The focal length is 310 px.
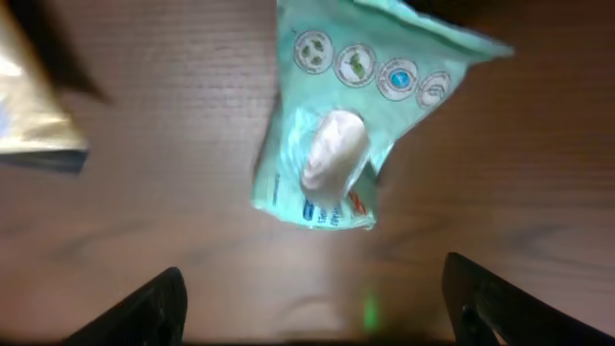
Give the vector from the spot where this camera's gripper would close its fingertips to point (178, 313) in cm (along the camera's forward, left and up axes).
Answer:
(0.1, 3.9, -0.9)

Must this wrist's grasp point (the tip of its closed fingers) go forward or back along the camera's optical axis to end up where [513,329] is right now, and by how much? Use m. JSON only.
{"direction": "back", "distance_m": 0.028}

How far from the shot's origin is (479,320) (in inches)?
3.21

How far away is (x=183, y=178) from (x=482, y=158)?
0.171 m

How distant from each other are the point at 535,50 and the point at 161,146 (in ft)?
0.606

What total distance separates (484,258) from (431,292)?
2.28 inches

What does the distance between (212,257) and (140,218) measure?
60 mm

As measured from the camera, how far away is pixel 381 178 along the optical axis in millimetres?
181

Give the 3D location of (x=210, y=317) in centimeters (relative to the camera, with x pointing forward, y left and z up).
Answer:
(30.8, 9.3, -14.5)

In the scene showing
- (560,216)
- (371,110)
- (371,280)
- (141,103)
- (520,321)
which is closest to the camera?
(520,321)

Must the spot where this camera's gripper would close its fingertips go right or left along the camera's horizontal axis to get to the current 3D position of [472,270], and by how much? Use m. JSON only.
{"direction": "right", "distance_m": 0.045}

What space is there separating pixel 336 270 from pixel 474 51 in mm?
186

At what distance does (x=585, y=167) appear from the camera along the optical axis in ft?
0.560

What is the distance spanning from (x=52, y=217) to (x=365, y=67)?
23.4 cm

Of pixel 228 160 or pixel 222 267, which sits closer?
pixel 228 160

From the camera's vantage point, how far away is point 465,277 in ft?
0.276

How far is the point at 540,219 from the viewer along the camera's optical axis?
0.654ft

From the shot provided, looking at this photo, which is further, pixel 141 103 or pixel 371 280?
pixel 371 280

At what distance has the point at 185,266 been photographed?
9.80 inches

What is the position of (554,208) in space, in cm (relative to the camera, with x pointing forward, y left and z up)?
(19.2, -15.6, -2.3)

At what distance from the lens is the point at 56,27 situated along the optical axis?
0.131 metres

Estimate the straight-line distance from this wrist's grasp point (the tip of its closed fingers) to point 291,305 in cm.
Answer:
21.1

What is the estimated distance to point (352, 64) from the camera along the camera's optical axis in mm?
105

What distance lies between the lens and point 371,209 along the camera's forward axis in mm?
156

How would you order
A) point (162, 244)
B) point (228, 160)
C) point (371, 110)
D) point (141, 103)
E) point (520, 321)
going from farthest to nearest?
point (162, 244), point (228, 160), point (141, 103), point (371, 110), point (520, 321)

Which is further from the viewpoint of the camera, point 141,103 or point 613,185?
point 613,185

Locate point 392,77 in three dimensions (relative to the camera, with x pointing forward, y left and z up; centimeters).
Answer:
(10.5, -3.0, 3.2)
